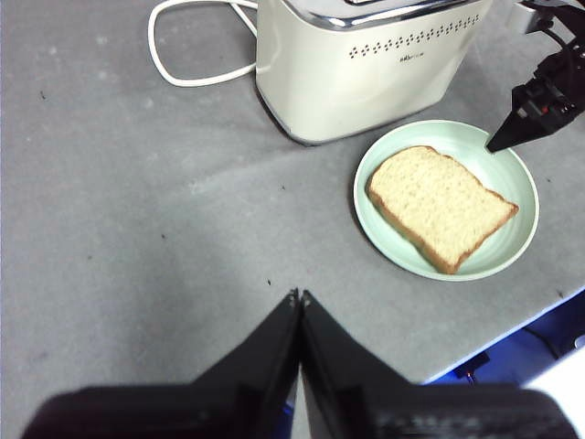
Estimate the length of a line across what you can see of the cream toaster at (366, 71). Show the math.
Physical span ≈ 24.5 cm
Opposite edges: (256, 71), (455, 71)
Apparent span = 455 − 256 = 199 px
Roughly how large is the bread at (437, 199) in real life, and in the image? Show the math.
Physical span ≈ 14.2 cm
Opposite edges: (392, 156), (482, 242)
Apparent span = √((482 − 392)² + (242 − 156)²) = 124 px
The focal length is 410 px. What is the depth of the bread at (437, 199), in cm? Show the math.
Distance = focal length × physical span / apparent span = 410 × 14.2 / 124 = 47.0 cm
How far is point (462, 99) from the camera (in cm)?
59.8
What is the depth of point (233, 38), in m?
0.621
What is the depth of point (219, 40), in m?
0.615
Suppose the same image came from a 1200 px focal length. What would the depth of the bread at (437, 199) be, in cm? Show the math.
Distance = focal length × physical span / apparent span = 1200 × 14.2 / 124 = 137.4 cm
